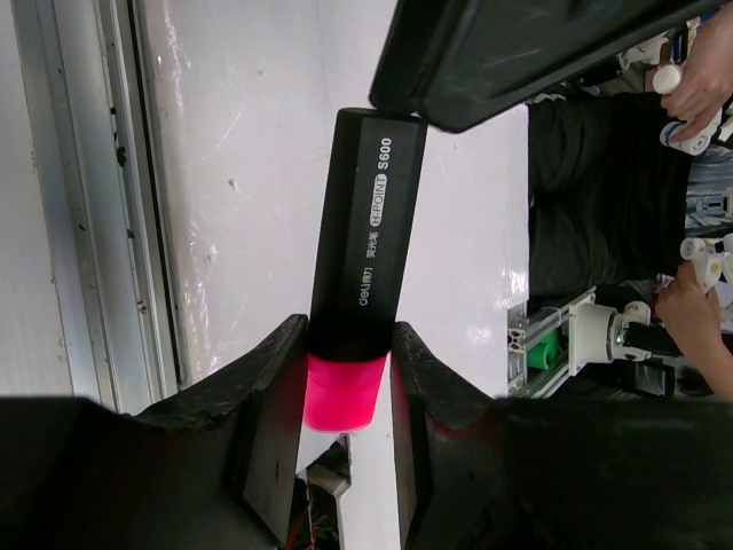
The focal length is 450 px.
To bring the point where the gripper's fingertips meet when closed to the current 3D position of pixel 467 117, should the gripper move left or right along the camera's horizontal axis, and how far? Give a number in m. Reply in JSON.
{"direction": "right", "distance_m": 0.029}

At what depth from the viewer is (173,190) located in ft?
0.936

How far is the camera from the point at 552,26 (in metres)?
0.092

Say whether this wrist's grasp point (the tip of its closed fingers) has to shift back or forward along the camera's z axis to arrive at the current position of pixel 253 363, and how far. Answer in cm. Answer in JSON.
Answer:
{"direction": "back", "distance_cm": 5.0}

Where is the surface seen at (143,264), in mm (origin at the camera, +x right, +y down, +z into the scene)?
(-139, -9, 279)

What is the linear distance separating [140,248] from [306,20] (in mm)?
227

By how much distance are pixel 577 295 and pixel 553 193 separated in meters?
0.219

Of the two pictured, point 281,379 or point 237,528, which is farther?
point 281,379

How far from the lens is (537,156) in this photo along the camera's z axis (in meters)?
0.727

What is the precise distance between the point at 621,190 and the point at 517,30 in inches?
33.06

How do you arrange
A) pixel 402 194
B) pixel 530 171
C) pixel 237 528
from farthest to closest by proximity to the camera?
pixel 530 171 > pixel 402 194 > pixel 237 528

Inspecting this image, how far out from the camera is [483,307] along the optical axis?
2.074 feet

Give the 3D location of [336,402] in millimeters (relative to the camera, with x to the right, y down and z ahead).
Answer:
(-7, 30, 108)

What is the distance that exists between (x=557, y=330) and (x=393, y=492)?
880mm

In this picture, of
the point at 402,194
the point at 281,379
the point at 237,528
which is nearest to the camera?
the point at 237,528

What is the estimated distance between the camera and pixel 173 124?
28.2cm

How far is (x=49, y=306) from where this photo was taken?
0.242 meters

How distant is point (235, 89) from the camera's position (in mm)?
314

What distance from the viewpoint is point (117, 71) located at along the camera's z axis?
0.861 feet

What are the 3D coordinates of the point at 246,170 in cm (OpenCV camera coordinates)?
(-8.7, -7.9, 32.5)

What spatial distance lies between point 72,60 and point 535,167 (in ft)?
2.172

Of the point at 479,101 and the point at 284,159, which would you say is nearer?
the point at 479,101

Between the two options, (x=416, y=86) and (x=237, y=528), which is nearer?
(x=237, y=528)

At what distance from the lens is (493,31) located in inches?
3.58

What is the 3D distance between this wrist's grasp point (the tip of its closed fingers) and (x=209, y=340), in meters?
0.192

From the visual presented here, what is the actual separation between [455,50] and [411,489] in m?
0.089

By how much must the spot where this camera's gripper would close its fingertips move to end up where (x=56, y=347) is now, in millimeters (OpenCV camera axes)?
(-165, 21, 96)
